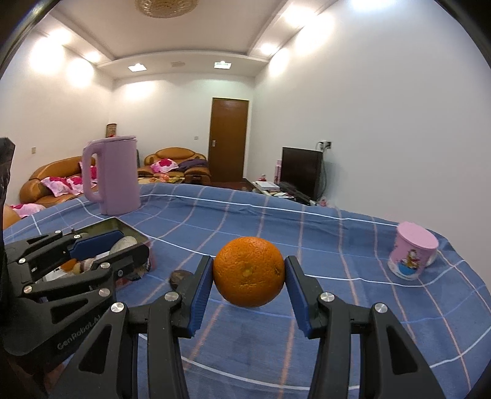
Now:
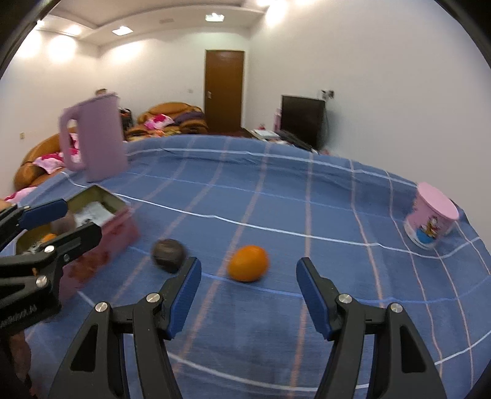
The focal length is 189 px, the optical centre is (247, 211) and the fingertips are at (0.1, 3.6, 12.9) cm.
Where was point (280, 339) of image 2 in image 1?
[272, 349]
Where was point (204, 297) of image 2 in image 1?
[210, 315]
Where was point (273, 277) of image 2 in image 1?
[268, 303]
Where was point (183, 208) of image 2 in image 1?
[194, 248]
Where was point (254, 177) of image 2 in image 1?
[254, 226]
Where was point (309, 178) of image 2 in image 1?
[301, 227]
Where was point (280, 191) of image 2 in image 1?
[275, 238]
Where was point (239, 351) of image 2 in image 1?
[238, 356]
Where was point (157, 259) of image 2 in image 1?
[172, 284]
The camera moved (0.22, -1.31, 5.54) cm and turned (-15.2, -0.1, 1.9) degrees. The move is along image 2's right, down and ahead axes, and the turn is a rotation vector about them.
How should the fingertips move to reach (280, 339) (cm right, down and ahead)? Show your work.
Match in image 1: (272, 349)
Lens distortion: too large to triangulate
Depth ≈ 12.8 cm
Right of the camera ≈ 2.7 cm
Down from the camera ≈ 10.6 cm
Offset = (right, down, depth) − fingertips = (2.7, 10.6, 12.8) − (0.1, 3.6, 12.9) = (2.6, 7.0, -0.1) cm
If I closed now, would that point be between the fingertips? no
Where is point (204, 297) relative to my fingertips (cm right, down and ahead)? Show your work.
Match in image 1: (210, 315)
Lens distortion: too large to triangulate
Depth ≈ 16.1 cm
Right of the camera ≈ -4.1 cm
Down from the camera ≈ 8.1 cm
Offset = (right, down, depth) − fingertips = (-4.1, 8.1, 16.1) − (0.1, 3.6, 12.9) = (-4.2, 4.5, 3.2) cm
If I closed now, would that point be between the fingertips? no
